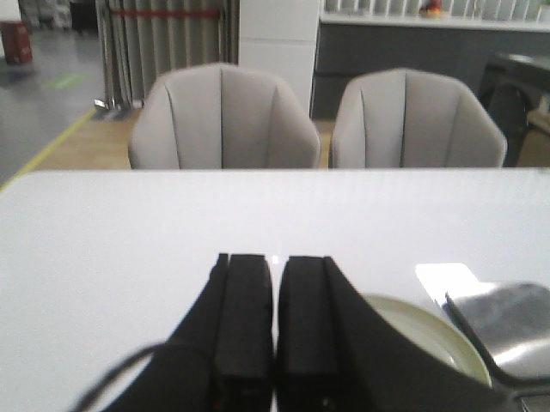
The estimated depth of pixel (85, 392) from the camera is 417 mm.
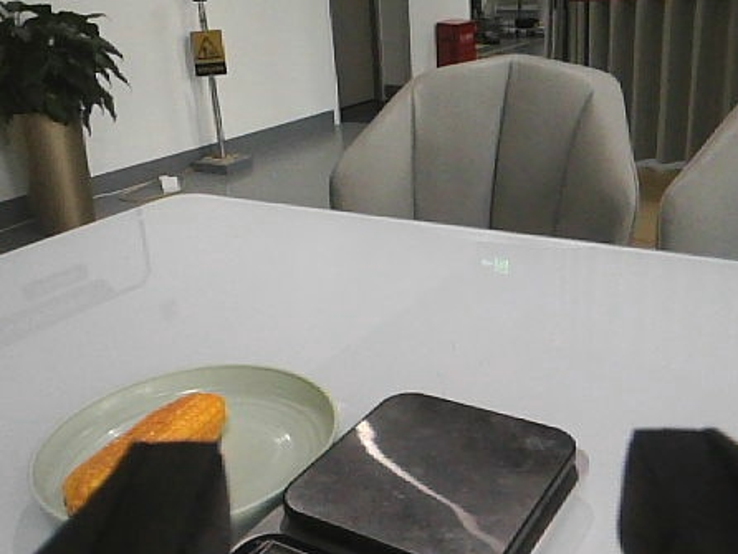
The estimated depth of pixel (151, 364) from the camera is 723 mm.
